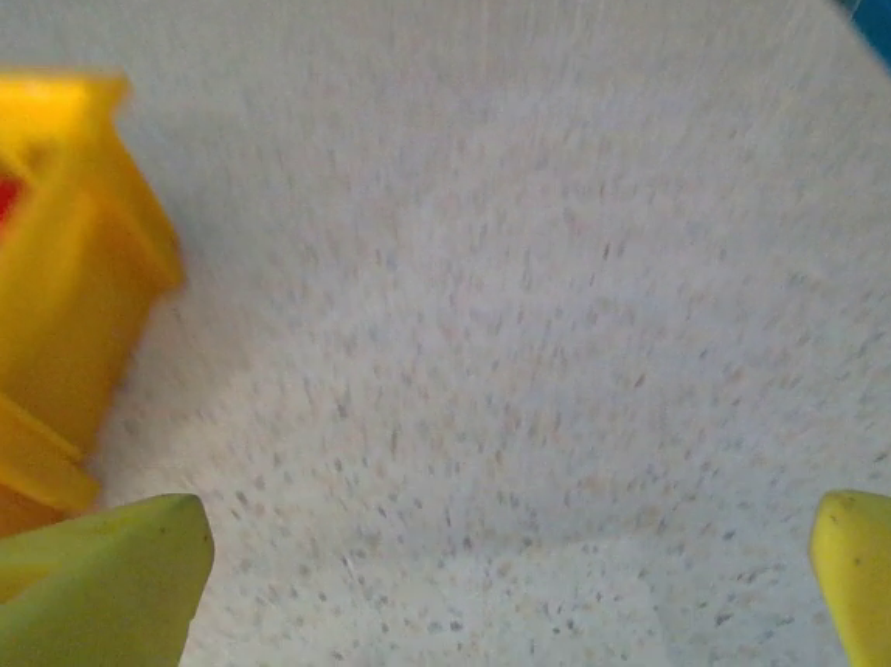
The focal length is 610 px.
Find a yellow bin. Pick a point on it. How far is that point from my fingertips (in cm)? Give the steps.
Where the fingertips would meet: at (508, 526), depth ≈ 9.3 cm
Yellow bin: at (87, 236), depth ≈ 19.0 cm
Forward = object depth − fingertip depth = 19.0 − 9.3 = 9.7 cm
Right of the fingertips ≈ -13.1 cm
Down from the fingertips ≈ -5.5 cm
Straight-line distance = √(forward² + right² + down²) = √(9.7² + (-13.1)² + (-5.5)²) = 17.2 cm
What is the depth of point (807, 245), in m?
0.276
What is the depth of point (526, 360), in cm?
23.6
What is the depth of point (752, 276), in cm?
26.4
